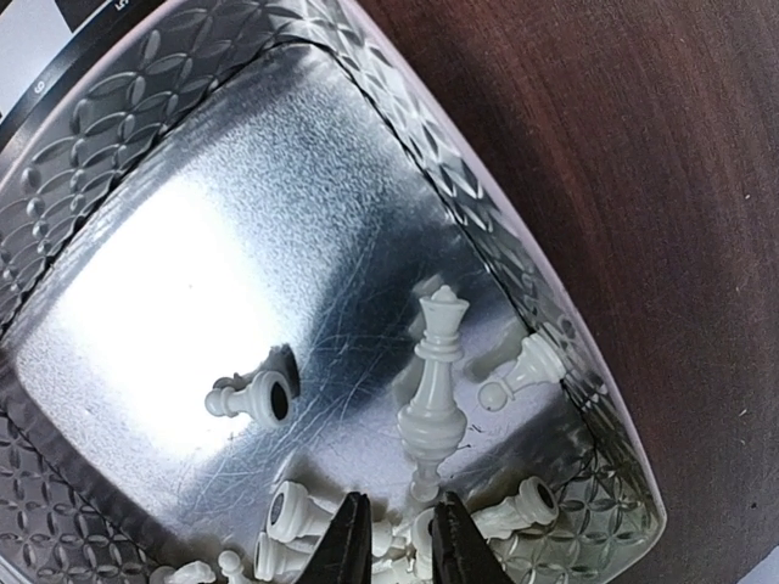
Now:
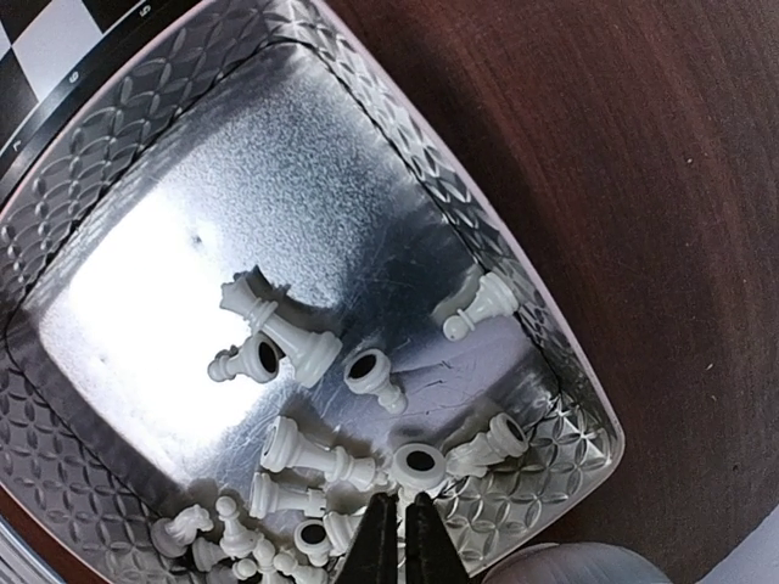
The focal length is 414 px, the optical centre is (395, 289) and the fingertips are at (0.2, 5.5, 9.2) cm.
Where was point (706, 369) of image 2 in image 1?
[740, 415]
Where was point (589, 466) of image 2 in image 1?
[624, 540]
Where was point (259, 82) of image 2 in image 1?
[263, 93]
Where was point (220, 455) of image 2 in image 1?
[222, 511]
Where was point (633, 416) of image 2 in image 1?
[663, 465]
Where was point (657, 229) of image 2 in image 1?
[710, 273]
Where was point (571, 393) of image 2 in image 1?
[608, 456]
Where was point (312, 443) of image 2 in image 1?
[323, 511]
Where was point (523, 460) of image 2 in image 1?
[552, 526]
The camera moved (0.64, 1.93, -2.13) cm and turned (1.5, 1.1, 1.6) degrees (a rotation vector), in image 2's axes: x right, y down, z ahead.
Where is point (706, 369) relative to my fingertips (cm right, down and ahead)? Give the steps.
Same point in image 1: (740, 415)
Lens distortion: too large to triangulate
Estimated depth ≈ 17.0 cm
Right of the camera ≈ 16.1 cm
Down from the camera ≈ 4.2 cm
From the fingertips = (right, down, depth) − fingertips = (16.1, 4.2, 17.0) − (0.2, 5.5, 9.2) = (15.9, -1.3, 7.8) cm
Is that point where the fingertips would close? no
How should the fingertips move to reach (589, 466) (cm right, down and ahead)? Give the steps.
Same point in image 1: (624, 540)
Lens distortion: too large to triangulate
Estimated depth ≈ 11.7 cm
Right of the camera ≈ 6.4 cm
Down from the camera ≈ 5.8 cm
From the fingertips = (right, down, depth) − fingertips = (6.4, 5.8, 11.7) − (0.2, 5.5, 9.2) = (6.2, 0.3, 2.5) cm
Is that point where the fingertips would close? no
